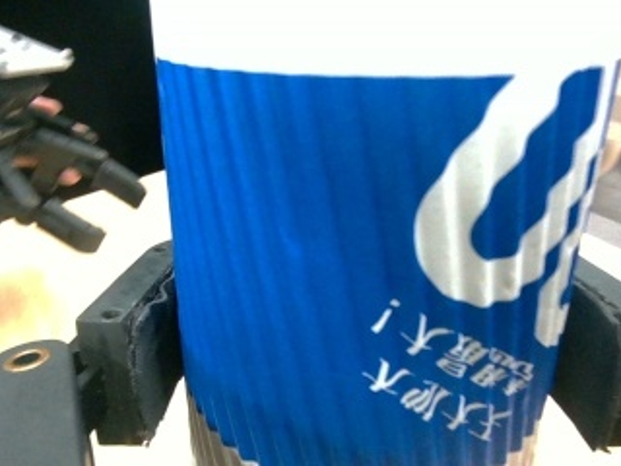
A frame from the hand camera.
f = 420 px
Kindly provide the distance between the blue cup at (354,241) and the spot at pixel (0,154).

0.313 metres

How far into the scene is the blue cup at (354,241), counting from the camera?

0.046 metres

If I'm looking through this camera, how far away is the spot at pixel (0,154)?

0.276 metres

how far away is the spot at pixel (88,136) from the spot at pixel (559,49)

0.370 metres

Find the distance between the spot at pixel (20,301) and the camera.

0.388 metres

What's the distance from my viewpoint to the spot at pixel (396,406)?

0.054 metres

